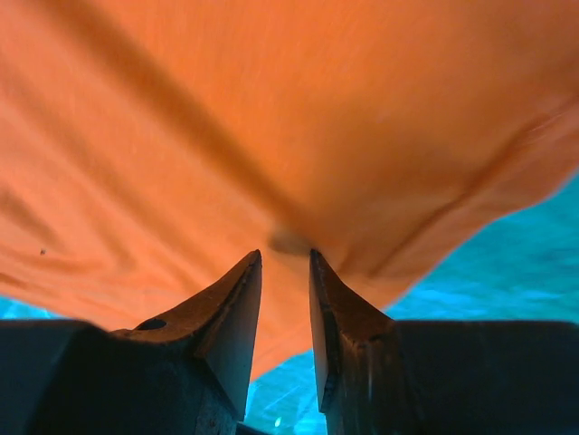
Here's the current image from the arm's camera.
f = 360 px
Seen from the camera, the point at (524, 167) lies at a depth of eleven centimetres.
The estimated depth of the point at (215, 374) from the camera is seven centimetres.
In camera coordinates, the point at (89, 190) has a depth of sixteen centimetres.
